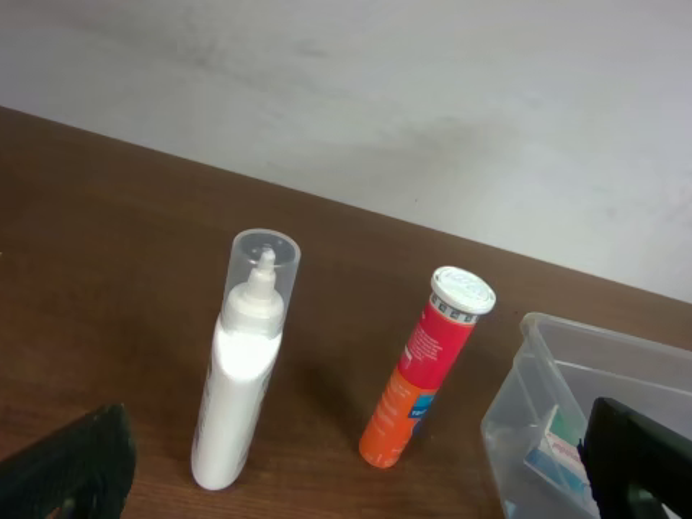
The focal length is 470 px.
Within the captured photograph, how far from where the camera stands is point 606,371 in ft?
1.067

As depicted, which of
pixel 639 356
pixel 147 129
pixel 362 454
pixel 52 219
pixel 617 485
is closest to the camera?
pixel 617 485

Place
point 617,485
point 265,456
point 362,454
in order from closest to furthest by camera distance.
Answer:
point 617,485, point 265,456, point 362,454

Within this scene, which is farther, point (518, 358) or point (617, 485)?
point (518, 358)

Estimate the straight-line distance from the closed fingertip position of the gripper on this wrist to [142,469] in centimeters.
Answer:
20.6

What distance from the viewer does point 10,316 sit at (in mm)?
310

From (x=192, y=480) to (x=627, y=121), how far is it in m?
0.622

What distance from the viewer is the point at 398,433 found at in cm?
28.1

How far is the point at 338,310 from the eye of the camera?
42.4cm

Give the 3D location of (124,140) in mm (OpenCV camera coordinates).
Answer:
(-272, -146, 584)

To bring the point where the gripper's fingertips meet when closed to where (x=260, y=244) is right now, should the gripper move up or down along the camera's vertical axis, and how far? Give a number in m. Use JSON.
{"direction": "up", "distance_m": 0.041}

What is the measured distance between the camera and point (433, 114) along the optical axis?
574 mm

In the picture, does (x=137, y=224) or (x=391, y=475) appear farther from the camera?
(x=137, y=224)

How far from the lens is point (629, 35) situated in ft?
1.732

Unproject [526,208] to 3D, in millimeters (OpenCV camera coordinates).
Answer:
(250, -71, 636)

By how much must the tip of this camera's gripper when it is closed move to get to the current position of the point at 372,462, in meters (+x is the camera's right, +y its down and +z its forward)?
(0.014, 0.094, 0.199)

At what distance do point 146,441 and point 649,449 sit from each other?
0.259 meters

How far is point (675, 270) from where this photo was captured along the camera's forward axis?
0.689 m

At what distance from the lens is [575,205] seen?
63.5 cm

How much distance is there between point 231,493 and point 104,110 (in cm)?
49.1

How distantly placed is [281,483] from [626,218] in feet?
1.988

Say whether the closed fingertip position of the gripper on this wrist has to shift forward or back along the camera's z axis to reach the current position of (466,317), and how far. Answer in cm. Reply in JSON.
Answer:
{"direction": "forward", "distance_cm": 13.9}

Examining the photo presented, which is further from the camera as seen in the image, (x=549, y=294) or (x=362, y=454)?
(x=549, y=294)

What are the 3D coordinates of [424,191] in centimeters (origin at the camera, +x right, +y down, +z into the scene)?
(10.6, -9.1, 62.3)

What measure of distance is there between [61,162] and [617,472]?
1.822 ft

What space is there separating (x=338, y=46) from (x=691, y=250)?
58.8cm

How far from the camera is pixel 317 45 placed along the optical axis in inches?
21.06
